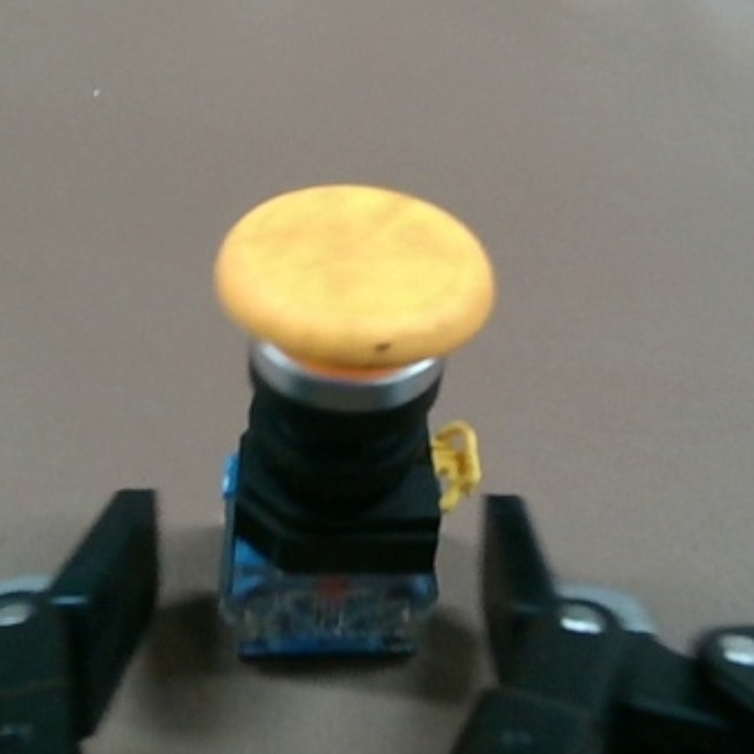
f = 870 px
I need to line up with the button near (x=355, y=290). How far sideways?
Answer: Right by 0.8 cm
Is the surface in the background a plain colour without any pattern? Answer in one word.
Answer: Yes
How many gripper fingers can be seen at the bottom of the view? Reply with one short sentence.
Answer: There are two gripper fingers.
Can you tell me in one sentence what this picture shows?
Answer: A push-button switch with a wide yellow-orange mushroom-shaped top and a black and blue body stands on a plain brownish-grey surface, between two black gripper fingers.
